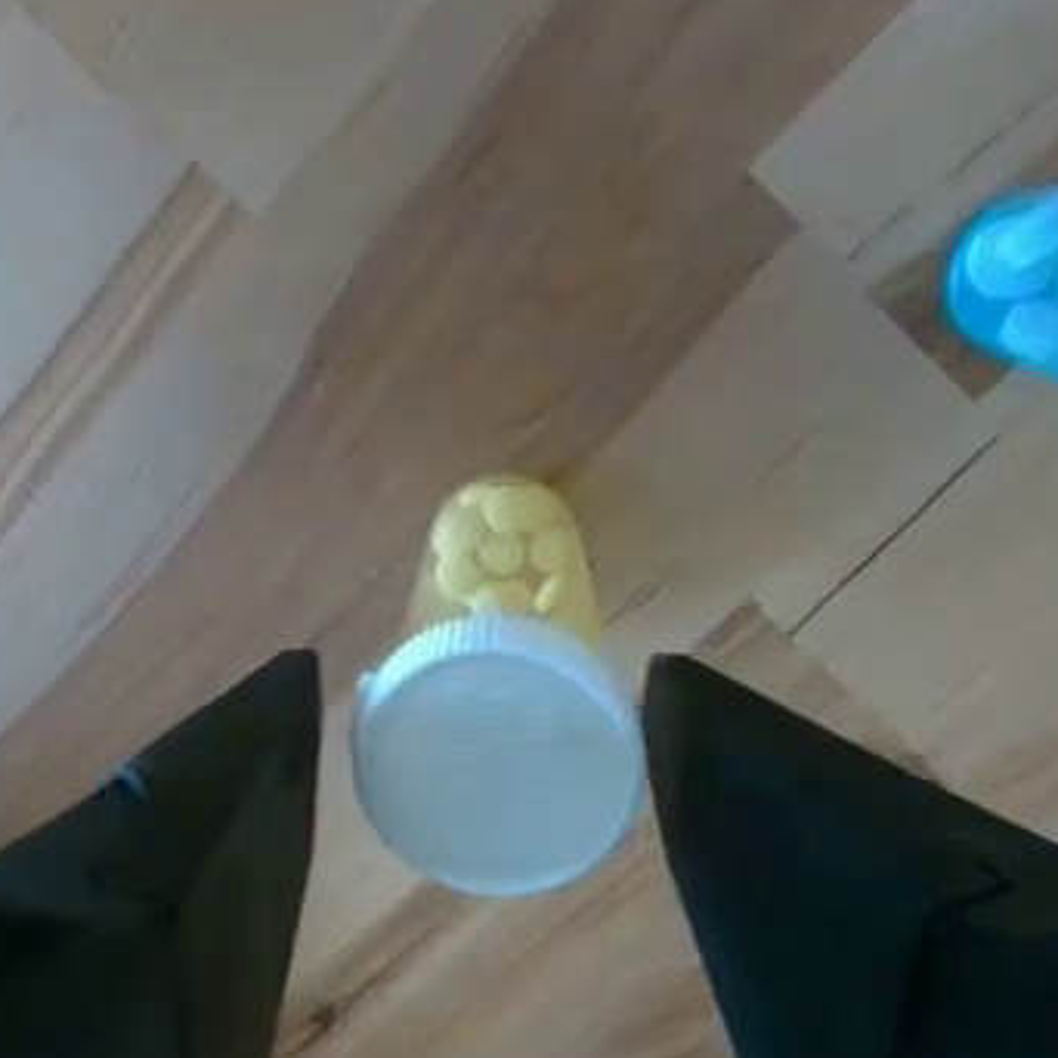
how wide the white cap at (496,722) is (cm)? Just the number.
2.5
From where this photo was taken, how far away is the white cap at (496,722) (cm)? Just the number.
8.8
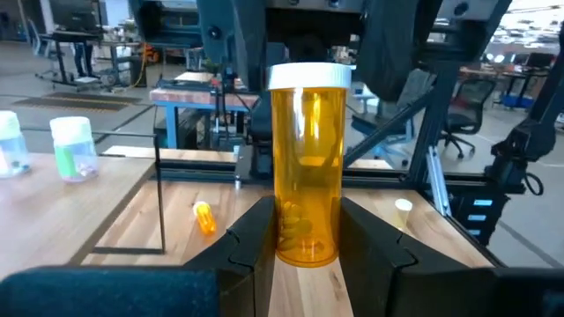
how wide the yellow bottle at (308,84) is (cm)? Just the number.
2.2
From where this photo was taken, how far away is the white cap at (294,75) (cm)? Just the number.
8.6
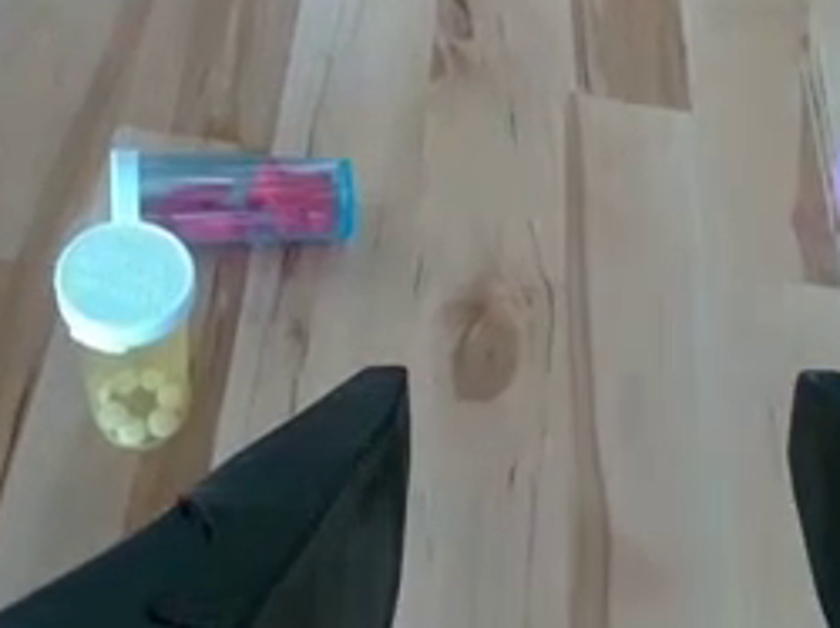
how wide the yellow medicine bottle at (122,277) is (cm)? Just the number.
2.2
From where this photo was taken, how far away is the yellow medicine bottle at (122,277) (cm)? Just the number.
21.8
